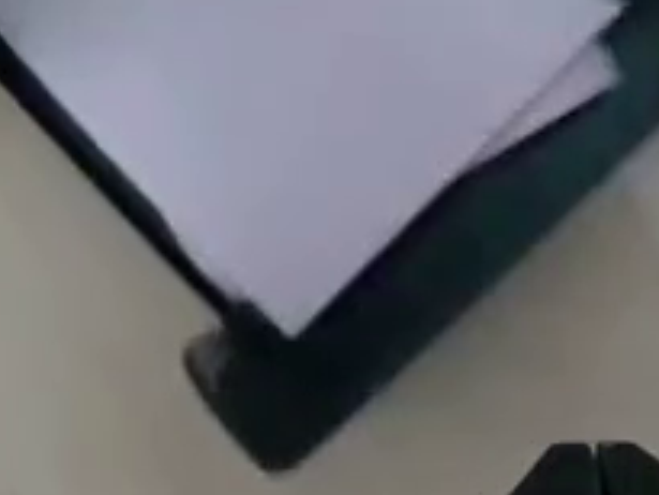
* **range to the spot at pixel column 567, row 474:** 4 inches
* **range to the spot at pixel column 490, row 445:** 7 inches
* **distance from camera to the spot at pixel column 59, row 287:** 7 inches
* **camera distance the spot at pixel column 503, row 490 minus the spot at pixel column 541, row 493:** 4 inches
* **range to the spot at pixel column 390, row 474:** 7 inches
* **lens-to-spot at pixel column 14, row 249 distance:** 8 inches
* **the spot at pixel column 14, row 249 ↔ the spot at pixel column 490, row 445 distance:** 4 inches
